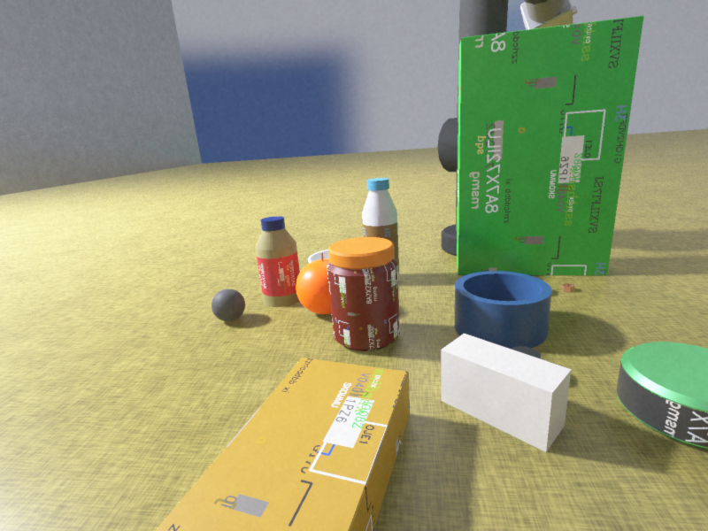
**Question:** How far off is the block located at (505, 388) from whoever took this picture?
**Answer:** Approx. 267 millimetres.

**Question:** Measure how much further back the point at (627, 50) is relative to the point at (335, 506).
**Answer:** Approx. 263 millimetres.

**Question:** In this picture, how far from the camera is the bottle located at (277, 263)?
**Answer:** Approx. 496 millimetres.

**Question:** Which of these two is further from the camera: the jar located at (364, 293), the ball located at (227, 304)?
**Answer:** The ball.

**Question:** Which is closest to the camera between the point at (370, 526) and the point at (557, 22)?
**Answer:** The point at (370, 526).

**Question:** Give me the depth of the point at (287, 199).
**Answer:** Approx. 1440 millimetres.

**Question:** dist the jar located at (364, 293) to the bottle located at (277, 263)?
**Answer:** Approx. 169 millimetres.

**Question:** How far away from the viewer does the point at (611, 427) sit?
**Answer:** Approx. 274 millimetres.

